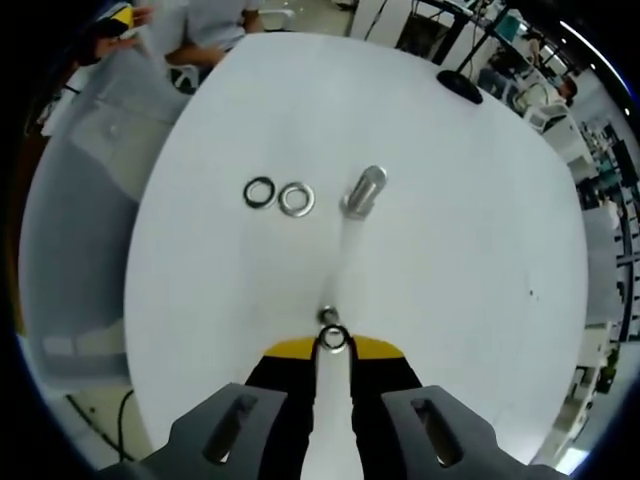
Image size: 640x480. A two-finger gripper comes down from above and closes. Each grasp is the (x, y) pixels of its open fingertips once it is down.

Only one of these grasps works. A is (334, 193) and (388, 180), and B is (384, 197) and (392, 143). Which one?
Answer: A

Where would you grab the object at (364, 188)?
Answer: [[338, 172], [392, 213]]

